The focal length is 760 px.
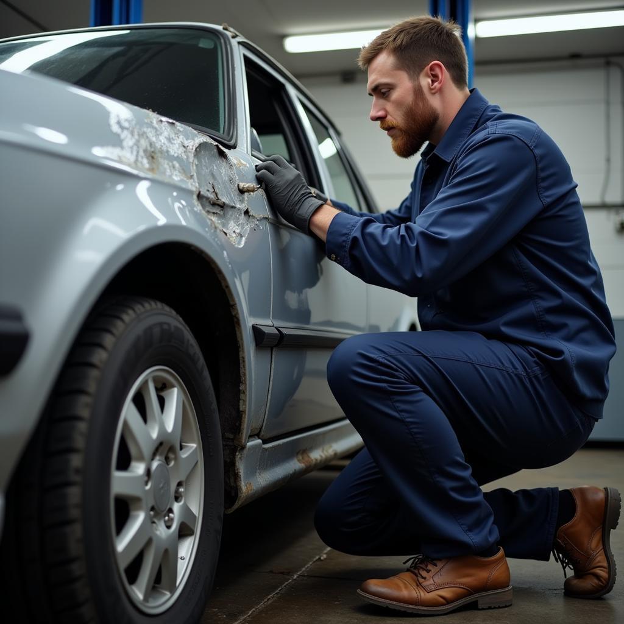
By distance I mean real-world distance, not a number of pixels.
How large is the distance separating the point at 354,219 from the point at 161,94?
0.60 m

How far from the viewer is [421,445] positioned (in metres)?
1.71

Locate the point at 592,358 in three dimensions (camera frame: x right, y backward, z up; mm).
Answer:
(682, -1847, -112)

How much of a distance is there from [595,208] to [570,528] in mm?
6614

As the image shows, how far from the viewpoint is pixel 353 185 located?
3445mm

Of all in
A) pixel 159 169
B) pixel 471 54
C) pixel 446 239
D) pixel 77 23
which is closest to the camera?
pixel 159 169

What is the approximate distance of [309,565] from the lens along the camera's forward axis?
2.17 m

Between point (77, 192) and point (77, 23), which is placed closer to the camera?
point (77, 192)

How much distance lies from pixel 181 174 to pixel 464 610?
1168 mm

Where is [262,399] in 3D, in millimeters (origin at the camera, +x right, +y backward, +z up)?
(-116, -1791, -207)

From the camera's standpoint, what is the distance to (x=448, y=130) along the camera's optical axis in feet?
6.82

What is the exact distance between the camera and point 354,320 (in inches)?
102

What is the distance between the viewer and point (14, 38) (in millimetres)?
2389

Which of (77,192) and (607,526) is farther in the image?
(607,526)

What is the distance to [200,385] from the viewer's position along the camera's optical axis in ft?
4.76

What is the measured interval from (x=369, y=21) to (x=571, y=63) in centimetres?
233

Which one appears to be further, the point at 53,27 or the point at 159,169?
the point at 53,27

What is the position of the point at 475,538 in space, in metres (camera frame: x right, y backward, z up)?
(0.37, -1.71, -0.51)

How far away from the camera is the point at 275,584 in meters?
1.96

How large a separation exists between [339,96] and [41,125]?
7.96m

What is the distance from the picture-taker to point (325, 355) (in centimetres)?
225

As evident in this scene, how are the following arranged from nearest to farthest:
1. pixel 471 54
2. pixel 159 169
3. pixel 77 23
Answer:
pixel 159 169, pixel 471 54, pixel 77 23

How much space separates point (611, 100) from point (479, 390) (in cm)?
714
